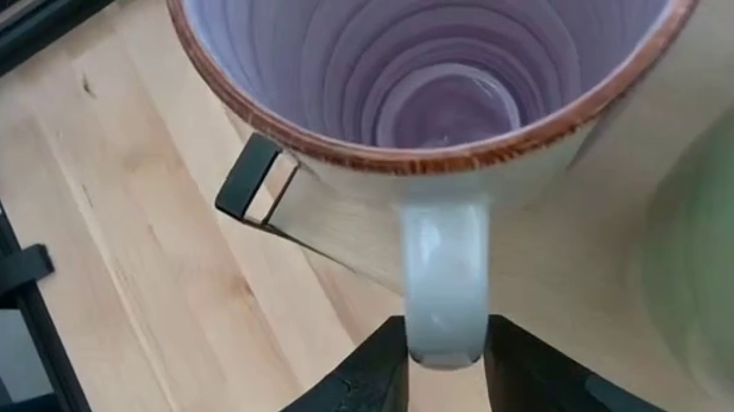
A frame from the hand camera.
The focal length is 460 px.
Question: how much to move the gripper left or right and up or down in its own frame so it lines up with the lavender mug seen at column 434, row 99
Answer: left: 0.3 cm; up: 5.2 cm

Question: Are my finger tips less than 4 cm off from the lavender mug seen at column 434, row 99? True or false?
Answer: false

